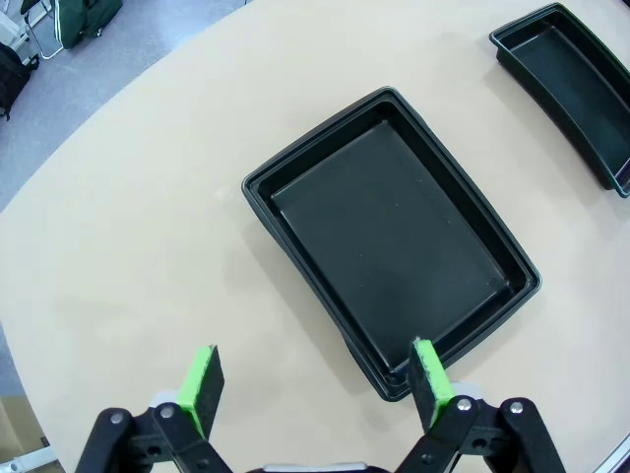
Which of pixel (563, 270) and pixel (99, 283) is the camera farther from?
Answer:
Between pixel (99, 283) and pixel (563, 270), the one that lies farther from the camera is pixel (99, 283).
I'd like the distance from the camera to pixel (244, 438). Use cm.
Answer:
Pixel (244, 438) has a depth from the camera of 25 cm.
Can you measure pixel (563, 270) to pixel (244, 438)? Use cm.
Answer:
Measured in 3D, the distance from pixel (563, 270) to pixel (244, 438) is 29 cm.
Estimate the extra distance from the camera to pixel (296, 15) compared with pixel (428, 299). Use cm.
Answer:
The depth offset of pixel (296, 15) relative to pixel (428, 299) is 6 cm.
